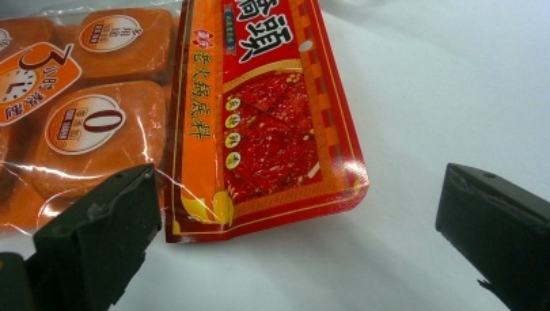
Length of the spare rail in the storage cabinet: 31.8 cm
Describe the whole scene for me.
Two packaged items sit side by side on a plain white surface: a clear pack of orange blocks on the left and a red packet with Chinese characters to its right. The dark jaws of a gripper come in from the left and right edges, and the right part of the surface is empty.
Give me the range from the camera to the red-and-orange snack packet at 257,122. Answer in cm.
14.1 centimetres.
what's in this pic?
A wrist-camera view of a red food packet and a clear pack of orange blocks on a white surface, with dark gripper jaws at the edges.
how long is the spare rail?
31.8 cm
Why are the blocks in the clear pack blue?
They're not blue, they're orange.
